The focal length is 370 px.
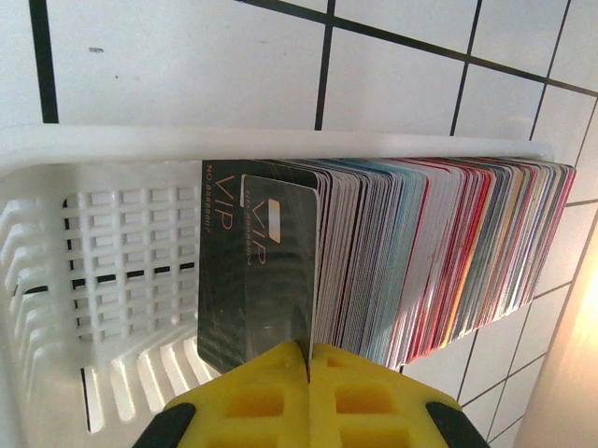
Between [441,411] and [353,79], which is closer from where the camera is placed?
[441,411]

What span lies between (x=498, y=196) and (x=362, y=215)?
84mm

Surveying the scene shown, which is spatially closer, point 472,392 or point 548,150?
point 548,150

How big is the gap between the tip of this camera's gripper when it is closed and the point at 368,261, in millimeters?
40

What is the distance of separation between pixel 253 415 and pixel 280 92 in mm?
119

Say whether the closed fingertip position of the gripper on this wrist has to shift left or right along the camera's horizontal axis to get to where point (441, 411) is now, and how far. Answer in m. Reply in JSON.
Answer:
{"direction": "right", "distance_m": 0.021}

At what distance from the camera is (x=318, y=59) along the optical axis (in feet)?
0.502

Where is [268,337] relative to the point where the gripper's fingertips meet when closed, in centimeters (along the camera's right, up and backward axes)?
(-1.1, 0.2, -1.5)

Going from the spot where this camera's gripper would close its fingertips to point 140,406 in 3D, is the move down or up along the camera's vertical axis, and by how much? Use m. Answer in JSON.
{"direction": "down", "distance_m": 0.038}

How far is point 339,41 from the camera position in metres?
0.156

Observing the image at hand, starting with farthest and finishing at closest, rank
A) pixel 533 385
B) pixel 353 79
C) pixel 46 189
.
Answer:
pixel 533 385, pixel 353 79, pixel 46 189

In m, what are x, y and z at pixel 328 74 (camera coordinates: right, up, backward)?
(0.013, 0.066, -0.158)

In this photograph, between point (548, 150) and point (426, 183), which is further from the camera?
point (548, 150)

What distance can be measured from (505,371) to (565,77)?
0.988 feet

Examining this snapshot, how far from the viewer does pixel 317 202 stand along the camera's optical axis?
0.299ft

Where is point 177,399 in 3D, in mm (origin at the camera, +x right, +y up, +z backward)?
(-22, -31, -66)

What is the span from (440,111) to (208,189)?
0.478ft

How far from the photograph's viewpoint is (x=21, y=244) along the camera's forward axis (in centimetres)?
11.3

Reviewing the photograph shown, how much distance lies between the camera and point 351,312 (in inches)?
4.74

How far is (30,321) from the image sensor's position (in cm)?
12.1

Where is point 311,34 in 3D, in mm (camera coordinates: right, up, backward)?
(5, 78, -148)

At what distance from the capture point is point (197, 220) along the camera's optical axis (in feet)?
0.464

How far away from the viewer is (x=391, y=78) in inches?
7.03

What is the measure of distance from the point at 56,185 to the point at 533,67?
0.934 ft

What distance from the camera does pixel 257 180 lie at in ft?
0.349

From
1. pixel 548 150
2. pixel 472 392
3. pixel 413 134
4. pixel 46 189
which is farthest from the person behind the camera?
pixel 472 392
